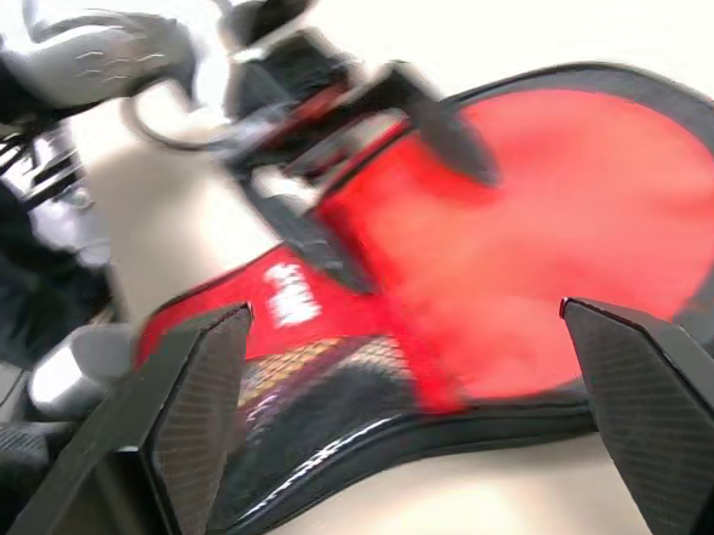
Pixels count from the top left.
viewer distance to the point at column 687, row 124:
20 cm.
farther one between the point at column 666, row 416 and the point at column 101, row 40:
The point at column 101, row 40.
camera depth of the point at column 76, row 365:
35 cm.
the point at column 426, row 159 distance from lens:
24 cm.
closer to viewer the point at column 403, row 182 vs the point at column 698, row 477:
The point at column 698, row 477.
